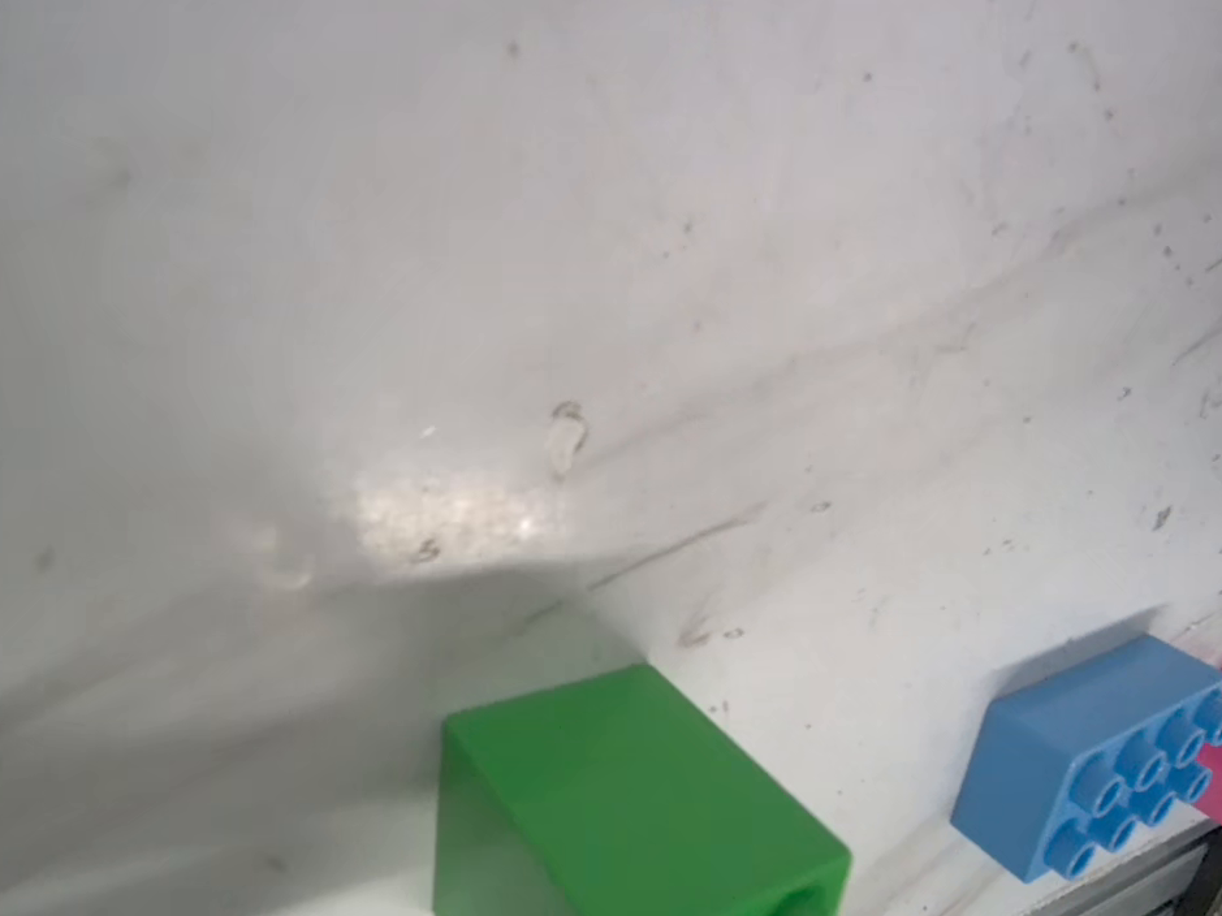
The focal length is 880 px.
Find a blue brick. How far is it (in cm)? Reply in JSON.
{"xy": [1088, 746], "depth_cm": 17.5}
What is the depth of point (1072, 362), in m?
0.142
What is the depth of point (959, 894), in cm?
22.0
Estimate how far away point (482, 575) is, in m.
0.100
